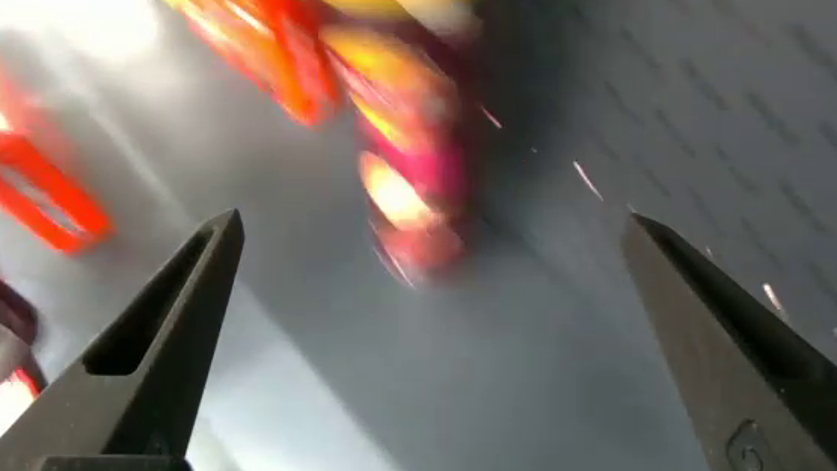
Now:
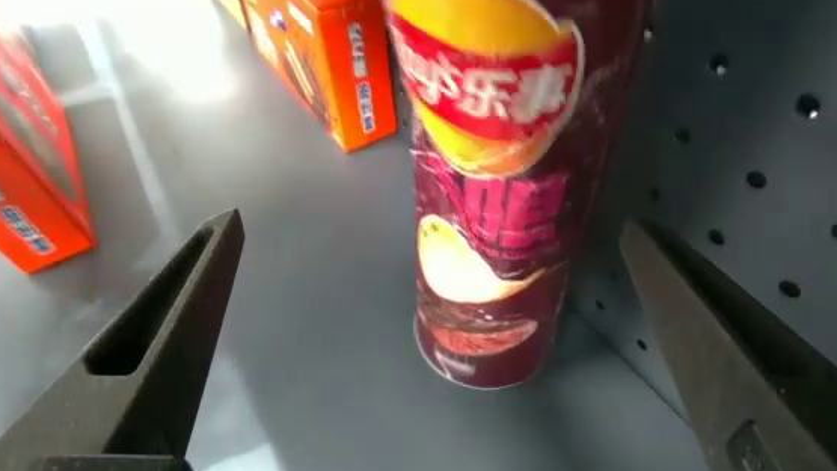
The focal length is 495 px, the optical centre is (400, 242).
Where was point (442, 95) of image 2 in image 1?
[369, 92]
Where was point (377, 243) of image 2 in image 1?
[336, 187]
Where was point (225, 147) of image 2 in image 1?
[196, 127]
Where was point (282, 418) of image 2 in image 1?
[293, 318]
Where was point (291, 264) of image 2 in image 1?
[274, 212]
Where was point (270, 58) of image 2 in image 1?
[215, 43]
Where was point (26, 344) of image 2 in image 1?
[85, 303]
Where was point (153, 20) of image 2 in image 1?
[94, 17]
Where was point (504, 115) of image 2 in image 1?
[405, 99]
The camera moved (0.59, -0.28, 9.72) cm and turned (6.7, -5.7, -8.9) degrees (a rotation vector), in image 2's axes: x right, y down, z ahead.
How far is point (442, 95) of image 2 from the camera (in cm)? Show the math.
Match in image 1: (369, 92)
Lens distortion: small
Corrected for the turn = (369, 92) rotated by (-6.7, 5.7, 8.9) degrees = (437, 154)
Parallax in y = 154 - 95 = 59 px
Pixels from centre = 154 - 242 = -88 px
Depth = (focal length · move down - pixels from centre · move ahead) / parallax = (495 · (-0.28) - (-88) · 9.72) / 59 = (-138.6 - (-855.36)) / 59 = 716.76 / 59 = 12.1 cm
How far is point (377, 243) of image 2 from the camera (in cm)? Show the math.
Match in image 1: (336, 187)
Lens distortion: small
Corrected for the turn = (336, 187) rotated by (-6.7, 5.7, 8.9) degrees = (390, 240)
Parallax in x = 390 - 377 = 13 px
Pixels from centre = 390 - 400 = -10 px
Depth = (focal length · move right - pixels from centre · move ahead) / parallax = (495 · 0.59 - (-10) · 9.72) / 13 = (292.05 - (-97.2)) / 13 = 389.25 / 13 = 29.9 cm
